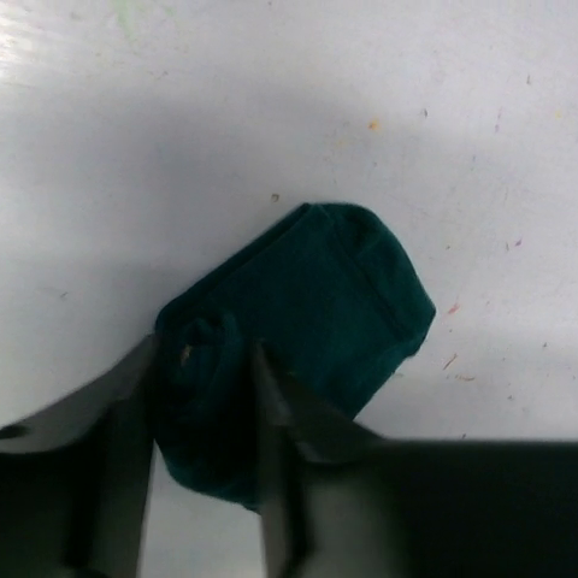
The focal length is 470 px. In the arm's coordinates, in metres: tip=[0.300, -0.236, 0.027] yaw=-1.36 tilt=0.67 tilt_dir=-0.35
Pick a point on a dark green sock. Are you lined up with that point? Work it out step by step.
Dark green sock: at (324, 301)
Spot straight below the gripper: (207, 348)
Gap right in the image ≈ 0.049 m
Gap up in the image ≈ 0.007 m
Image right, in the arm's axes = (cos(yaw), sin(yaw)) = (cos(-1.36), sin(-1.36)) = (0.209, -0.978)
Image up, in the arm's axes = (-sin(yaw), cos(yaw)) = (0.978, 0.209)
Move = gap right × image right + gap up × image up = 0.049 × (0.209, -0.978) + 0.007 × (0.978, 0.209) = (0.017, -0.046) m
Target = tip + move = (0.300, -0.236) + (0.017, -0.046) = (0.317, -0.282) m
Distance to move = √(0.017² + (-0.046)²) = 0.049 m
Lined up (within 0.02 m)? 0.049 ≥ 0.02, so no
